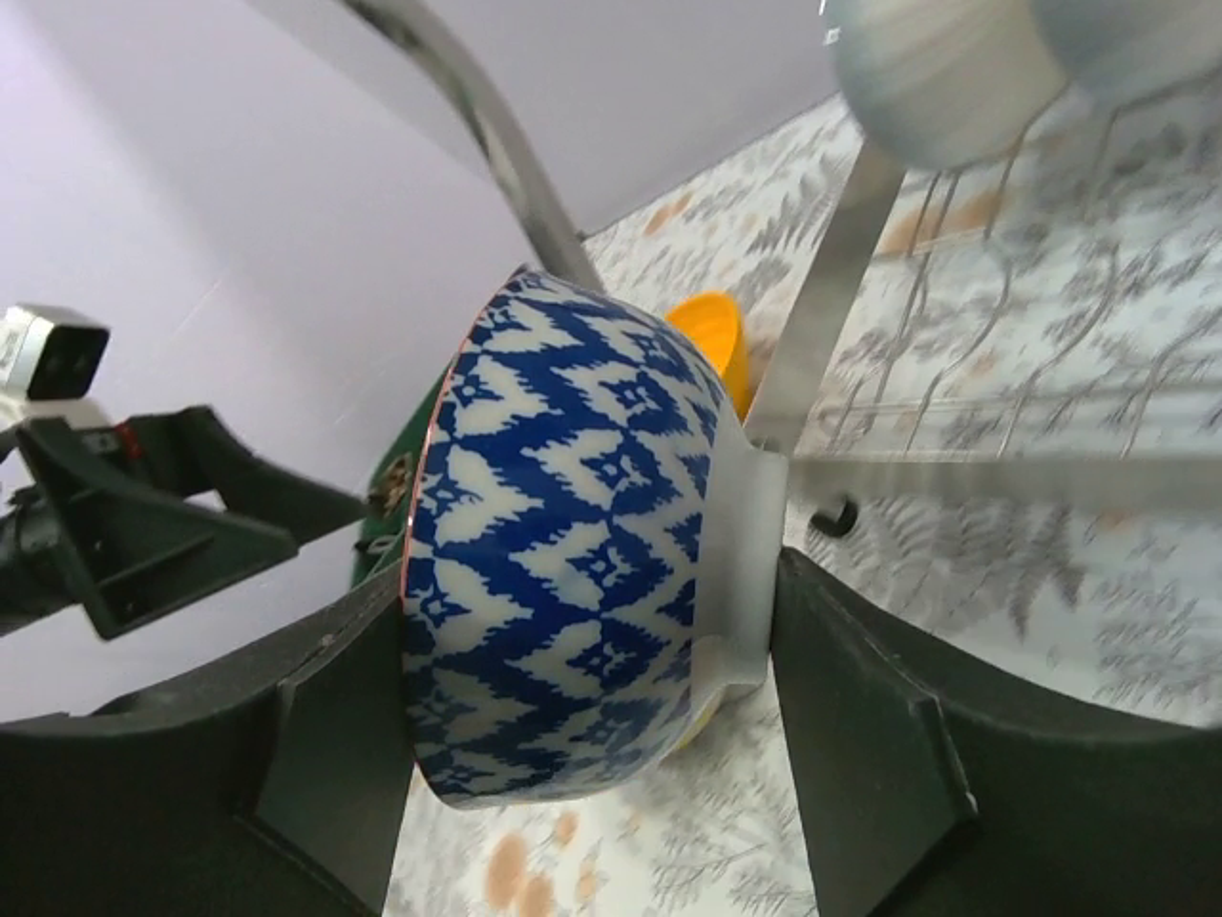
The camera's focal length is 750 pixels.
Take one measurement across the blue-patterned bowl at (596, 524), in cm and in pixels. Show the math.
True size ≈ 9.4 cm
Opposite edges: (564, 798), (620, 304)
Size in pixels = √((620 − 564)² + (798 − 304)²) = 497 px
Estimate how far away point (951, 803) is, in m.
0.07
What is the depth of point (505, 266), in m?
0.97
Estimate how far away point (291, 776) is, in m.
0.08
